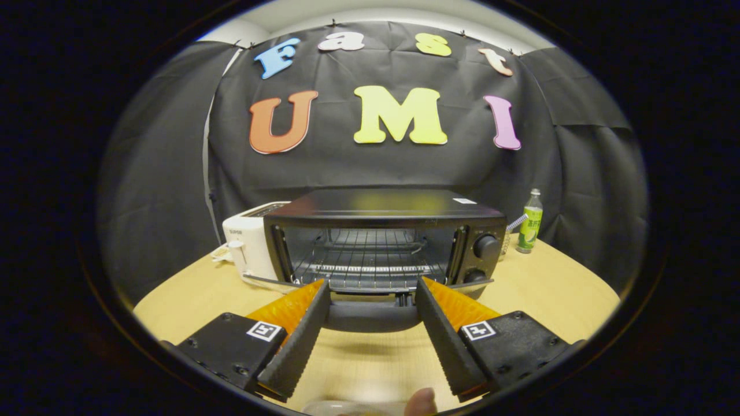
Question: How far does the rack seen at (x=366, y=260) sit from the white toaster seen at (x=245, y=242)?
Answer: approx 23.2 centimetres

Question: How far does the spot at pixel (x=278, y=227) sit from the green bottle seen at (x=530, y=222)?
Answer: approx 57.4 centimetres

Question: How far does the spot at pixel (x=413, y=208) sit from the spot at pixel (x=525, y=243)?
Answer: approx 41.8 centimetres

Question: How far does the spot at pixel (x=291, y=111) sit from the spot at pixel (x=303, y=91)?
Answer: approx 12.0 centimetres

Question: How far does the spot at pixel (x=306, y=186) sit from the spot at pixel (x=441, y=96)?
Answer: approx 69.6 centimetres

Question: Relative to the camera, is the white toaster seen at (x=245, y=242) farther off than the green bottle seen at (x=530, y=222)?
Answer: No

